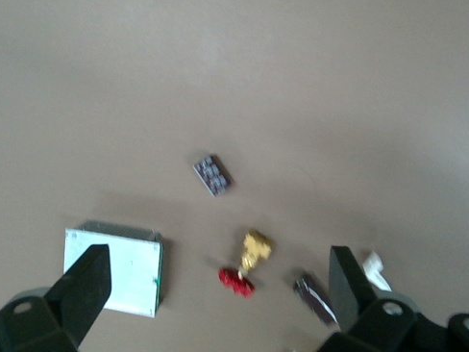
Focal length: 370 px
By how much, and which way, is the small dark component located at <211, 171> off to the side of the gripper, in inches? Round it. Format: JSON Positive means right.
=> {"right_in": -1}
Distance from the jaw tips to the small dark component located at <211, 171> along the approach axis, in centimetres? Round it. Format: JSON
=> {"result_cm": 30}
